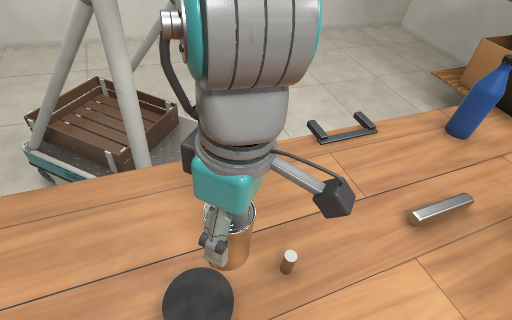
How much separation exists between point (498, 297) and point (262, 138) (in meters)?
0.542

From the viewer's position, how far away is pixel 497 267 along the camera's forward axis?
522mm

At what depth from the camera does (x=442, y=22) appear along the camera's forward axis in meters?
3.239

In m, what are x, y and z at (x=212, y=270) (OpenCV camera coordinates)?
(-0.067, 0.170, 0.448)

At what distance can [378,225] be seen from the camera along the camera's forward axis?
0.560m

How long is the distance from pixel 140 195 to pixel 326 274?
363mm

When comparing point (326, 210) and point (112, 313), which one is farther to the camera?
point (112, 313)

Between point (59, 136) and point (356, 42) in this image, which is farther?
point (356, 42)

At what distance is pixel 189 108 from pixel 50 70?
261.5 centimetres

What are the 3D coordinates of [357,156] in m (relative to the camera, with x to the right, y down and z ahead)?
(0.242, -0.008, 0.697)

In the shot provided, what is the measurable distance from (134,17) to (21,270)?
270.3 cm

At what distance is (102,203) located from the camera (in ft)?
1.744

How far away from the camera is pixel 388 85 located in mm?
2622

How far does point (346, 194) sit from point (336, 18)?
3.702 meters

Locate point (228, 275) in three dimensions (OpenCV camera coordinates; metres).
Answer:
(-0.043, 0.183, 0.462)

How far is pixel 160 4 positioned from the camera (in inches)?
102.87

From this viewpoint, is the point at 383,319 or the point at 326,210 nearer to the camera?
the point at 326,210

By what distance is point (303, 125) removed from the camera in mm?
2066

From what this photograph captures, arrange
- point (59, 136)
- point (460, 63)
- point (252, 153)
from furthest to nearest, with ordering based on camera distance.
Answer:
point (460, 63)
point (59, 136)
point (252, 153)

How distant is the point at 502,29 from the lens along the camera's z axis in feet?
9.001

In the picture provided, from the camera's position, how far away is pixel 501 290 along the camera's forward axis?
0.492 m

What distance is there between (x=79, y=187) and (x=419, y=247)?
0.642 meters

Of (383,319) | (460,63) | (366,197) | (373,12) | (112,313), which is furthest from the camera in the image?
(373,12)
